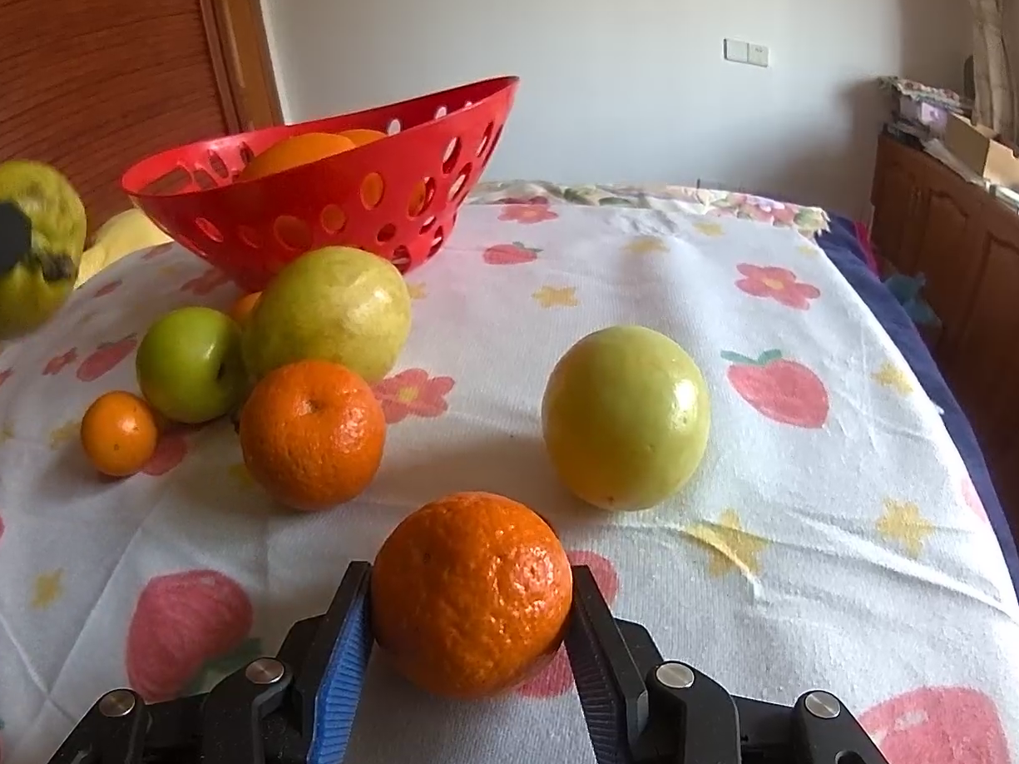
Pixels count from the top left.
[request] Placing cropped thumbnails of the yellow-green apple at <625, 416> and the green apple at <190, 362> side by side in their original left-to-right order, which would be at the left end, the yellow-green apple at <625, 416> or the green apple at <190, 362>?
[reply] the green apple
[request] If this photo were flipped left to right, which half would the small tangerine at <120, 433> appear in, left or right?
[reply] right
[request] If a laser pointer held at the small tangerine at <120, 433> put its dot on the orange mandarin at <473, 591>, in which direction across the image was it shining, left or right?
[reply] right
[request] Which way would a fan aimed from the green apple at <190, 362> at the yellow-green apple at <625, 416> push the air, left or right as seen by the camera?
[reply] right
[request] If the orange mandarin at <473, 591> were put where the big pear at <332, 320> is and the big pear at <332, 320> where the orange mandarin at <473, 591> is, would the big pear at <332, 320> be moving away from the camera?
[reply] no
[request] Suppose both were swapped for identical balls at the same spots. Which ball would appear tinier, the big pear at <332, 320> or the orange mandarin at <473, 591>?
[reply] the big pear
